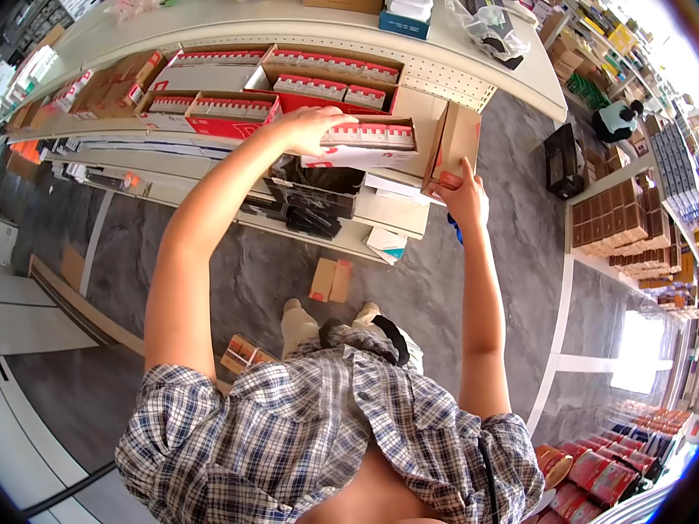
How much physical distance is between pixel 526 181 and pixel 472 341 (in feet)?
6.256

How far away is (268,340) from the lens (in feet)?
4.600

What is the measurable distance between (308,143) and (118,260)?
6.655 feet

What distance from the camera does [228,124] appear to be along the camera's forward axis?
1.596 ft

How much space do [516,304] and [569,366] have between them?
0.988 m

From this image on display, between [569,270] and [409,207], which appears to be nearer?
[409,207]

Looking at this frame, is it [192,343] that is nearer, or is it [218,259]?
[192,343]

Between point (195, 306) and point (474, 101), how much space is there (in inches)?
29.70

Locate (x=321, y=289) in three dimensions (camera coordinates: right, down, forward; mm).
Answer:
(-142, 142, 1376)

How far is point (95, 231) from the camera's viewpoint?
4.640 feet

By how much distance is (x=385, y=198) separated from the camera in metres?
0.939

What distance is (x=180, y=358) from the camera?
8.14 inches

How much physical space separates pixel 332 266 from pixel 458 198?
101.6 centimetres

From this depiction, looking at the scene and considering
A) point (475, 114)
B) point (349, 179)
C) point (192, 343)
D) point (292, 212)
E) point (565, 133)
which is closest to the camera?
point (192, 343)

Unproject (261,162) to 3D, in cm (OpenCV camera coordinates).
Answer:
(-12.2, -13.9, 34.4)

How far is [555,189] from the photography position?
1.651m

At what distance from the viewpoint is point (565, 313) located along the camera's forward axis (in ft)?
5.218

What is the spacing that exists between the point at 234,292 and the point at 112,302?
3.625ft

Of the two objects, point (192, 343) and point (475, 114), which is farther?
point (475, 114)

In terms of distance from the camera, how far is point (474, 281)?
0.397 meters

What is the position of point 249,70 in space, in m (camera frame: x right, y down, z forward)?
(-0.235, -0.459, 0.488)

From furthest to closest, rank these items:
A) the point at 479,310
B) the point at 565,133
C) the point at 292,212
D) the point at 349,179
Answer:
1. the point at 565,133
2. the point at 292,212
3. the point at 349,179
4. the point at 479,310

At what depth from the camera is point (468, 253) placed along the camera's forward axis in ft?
1.340
